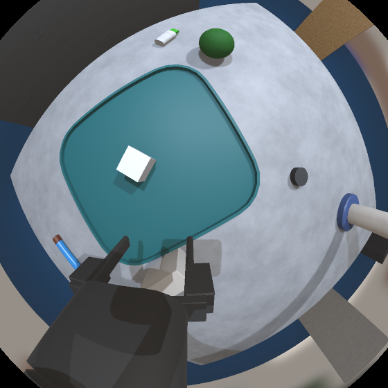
The distance between the lens and the cap at column 299, row 176 is 20.7 cm.
The Euclidean distance from the plug at column 166, row 37 to point column 197, row 178 measures 26.0 cm.
From where the picture was taken, the tray at column 181, row 175 is about 20.9 cm away.
The marker at column 66, row 251 appears at a camera distance of 20.4 cm.
The distance from the camera to the ball at column 216, row 43 is 14.3 cm.
When the box at column 167, row 273 and point column 215, row 261 are compared by distance to the camera, the closer is the box at column 167, row 273.
Along the camera's viewing axis, the cube at column 136, row 164 is 17.2 cm out.
The depth at point column 202, row 63 is 18.9 cm.
